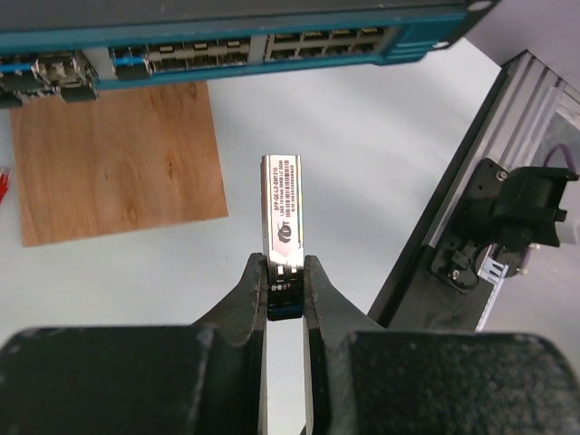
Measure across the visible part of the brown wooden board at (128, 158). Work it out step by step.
Physical size ~ 21.7 cm
Edge pixels: (17, 175), (216, 145)
Size in the image = sqrt((216 - 17)**2 + (175 - 145)**2) = 201 px
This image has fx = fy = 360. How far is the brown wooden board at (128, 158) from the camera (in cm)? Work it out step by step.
Distance from the camera = focal length * physical size / size in the image = 360 * 21.7 / 201 = 38.9 cm
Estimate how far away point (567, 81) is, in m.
0.58
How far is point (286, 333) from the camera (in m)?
0.43
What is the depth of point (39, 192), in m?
0.38
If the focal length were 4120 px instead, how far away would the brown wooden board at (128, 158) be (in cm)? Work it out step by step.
Distance from the camera = focal length * physical size / size in the image = 4120 * 21.7 / 201 = 444.8 cm
